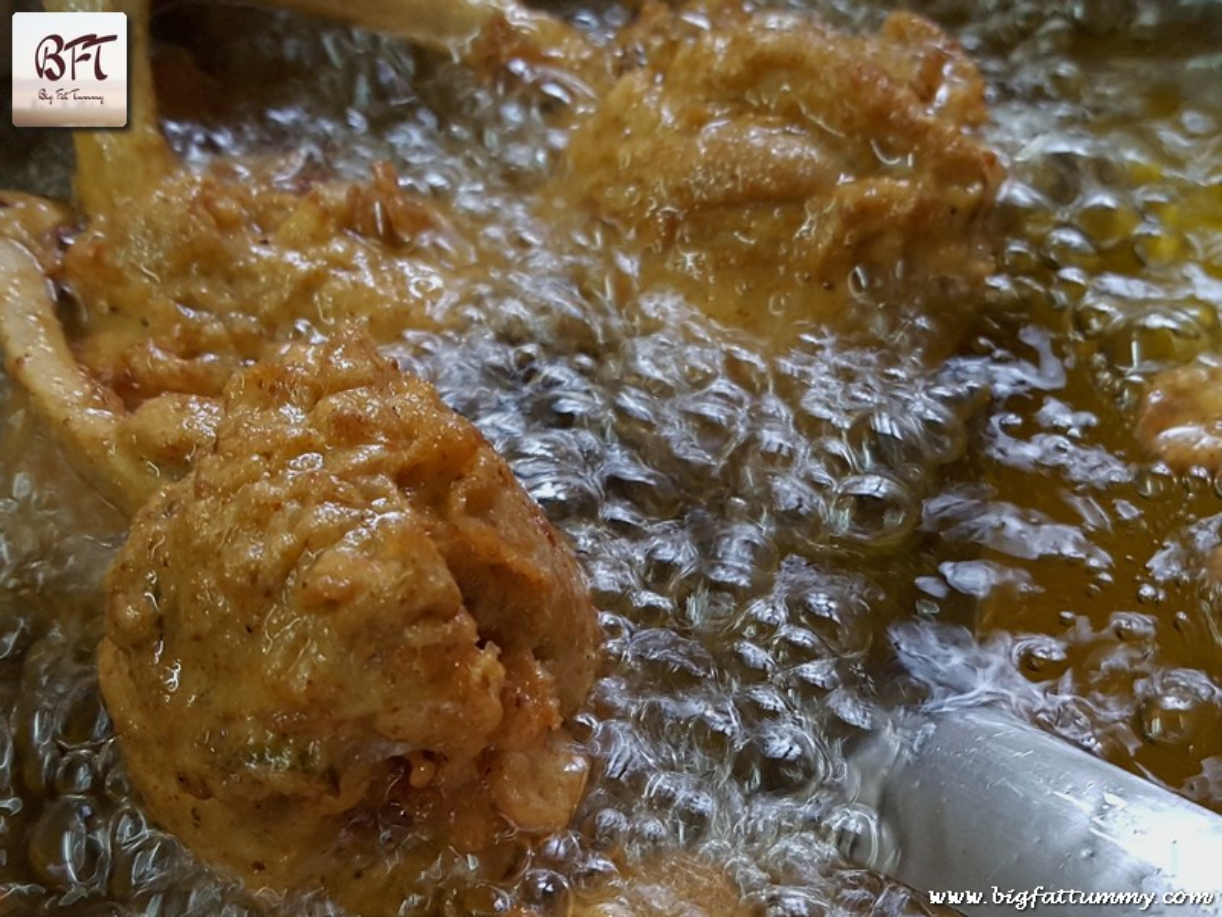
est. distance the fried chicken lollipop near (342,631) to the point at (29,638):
55 millimetres
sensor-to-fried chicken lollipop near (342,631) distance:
155 millimetres
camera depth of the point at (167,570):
164 millimetres
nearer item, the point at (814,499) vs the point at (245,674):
the point at (245,674)
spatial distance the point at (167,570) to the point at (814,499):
76 millimetres
